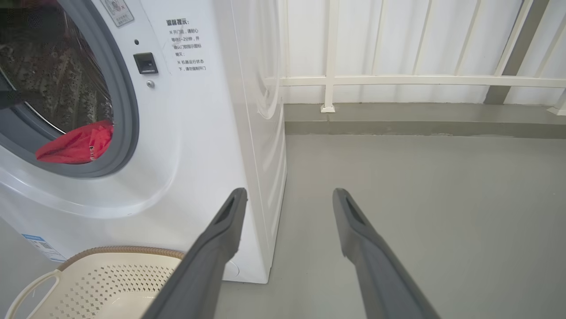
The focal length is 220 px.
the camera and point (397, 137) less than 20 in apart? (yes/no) No.
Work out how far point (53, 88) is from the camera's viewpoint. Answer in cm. 51.0 cm.
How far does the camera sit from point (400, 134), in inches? 41.6 in.
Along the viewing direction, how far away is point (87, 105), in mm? 586 mm.
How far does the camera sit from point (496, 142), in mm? 948 mm.
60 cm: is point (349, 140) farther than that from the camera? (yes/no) Yes.
